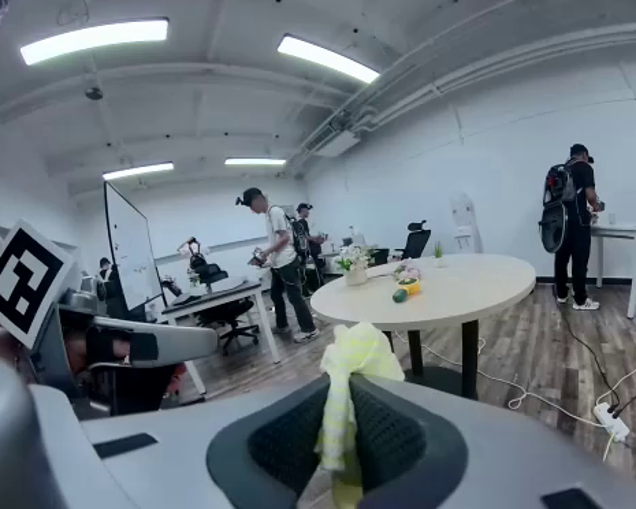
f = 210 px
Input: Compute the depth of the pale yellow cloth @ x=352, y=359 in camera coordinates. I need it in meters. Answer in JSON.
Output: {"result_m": 0.10}
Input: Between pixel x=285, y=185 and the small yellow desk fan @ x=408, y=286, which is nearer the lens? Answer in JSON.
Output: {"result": "small yellow desk fan @ x=408, y=286"}
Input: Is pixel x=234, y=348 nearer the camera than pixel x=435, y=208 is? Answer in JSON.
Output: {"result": true}
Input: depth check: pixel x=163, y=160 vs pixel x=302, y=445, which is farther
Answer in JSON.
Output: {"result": "pixel x=163, y=160"}
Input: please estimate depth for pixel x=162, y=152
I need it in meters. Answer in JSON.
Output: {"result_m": 3.61}
